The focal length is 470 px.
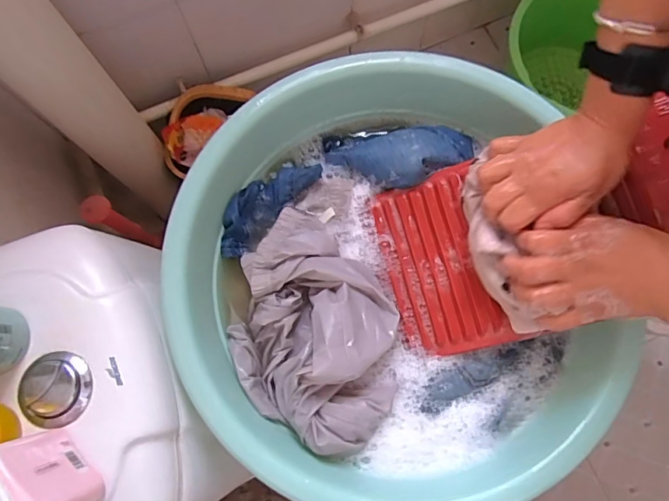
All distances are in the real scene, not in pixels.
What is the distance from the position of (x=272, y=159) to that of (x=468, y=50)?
843mm

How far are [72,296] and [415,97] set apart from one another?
0.43 meters

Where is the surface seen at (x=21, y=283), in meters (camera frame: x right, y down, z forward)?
(-0.303, 0.032, 0.452)

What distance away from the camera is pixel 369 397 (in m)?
0.47

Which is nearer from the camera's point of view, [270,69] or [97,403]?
[97,403]

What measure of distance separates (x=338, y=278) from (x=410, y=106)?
0.24 meters

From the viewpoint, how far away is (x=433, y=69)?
0.52 m

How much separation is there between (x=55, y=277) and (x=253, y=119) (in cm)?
25.4

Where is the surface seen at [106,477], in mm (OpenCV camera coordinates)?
(-201, 201, 413)

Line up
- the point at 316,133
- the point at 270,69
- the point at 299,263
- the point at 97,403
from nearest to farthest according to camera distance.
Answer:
1. the point at 97,403
2. the point at 299,263
3. the point at 316,133
4. the point at 270,69

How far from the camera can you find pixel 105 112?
0.72 m

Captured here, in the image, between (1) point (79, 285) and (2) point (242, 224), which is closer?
(1) point (79, 285)

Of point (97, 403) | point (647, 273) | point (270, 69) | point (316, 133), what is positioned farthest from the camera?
point (270, 69)

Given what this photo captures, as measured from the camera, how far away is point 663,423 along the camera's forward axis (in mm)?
1000

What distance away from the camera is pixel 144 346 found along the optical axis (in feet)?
1.50

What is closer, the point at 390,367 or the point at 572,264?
the point at 572,264

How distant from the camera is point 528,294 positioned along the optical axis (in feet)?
1.36

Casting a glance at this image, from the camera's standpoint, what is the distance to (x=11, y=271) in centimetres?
45.8

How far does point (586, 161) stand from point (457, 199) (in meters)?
0.14

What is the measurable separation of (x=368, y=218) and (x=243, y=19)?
21.61 inches

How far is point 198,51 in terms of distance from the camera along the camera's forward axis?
897 mm

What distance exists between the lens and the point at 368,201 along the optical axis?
0.55 metres

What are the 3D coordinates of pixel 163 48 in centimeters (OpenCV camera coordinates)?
(-31.2, -36.9, 85.4)
